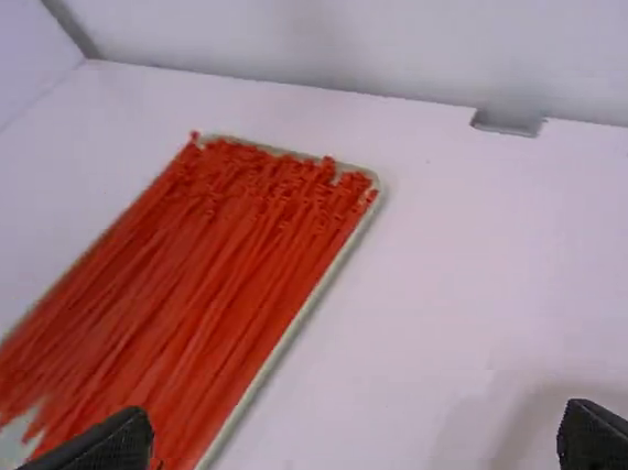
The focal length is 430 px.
In the left-right direction, how far is the small grey bracket from the fingers in centimetres? Round it. Digits only. Use signs: + is right. 15
find the forward offset of the small grey bracket from the fingertips along the gripper's axis
(Unit: centimetres) Round it. Digits only. 37
In the wrist camera, up or down from the end effector centerline, how far is the small grey bracket in centimetres? Round it. Digits only. Use signs: + is up. 2
